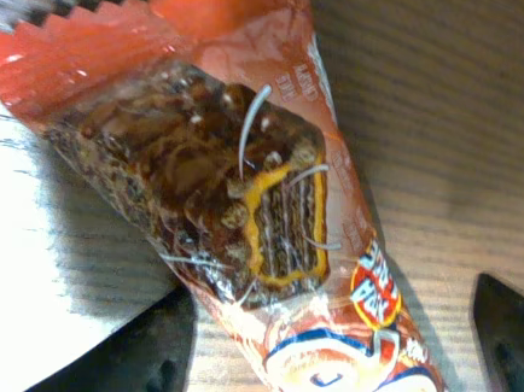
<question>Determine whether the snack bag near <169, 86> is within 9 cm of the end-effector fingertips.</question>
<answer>yep</answer>
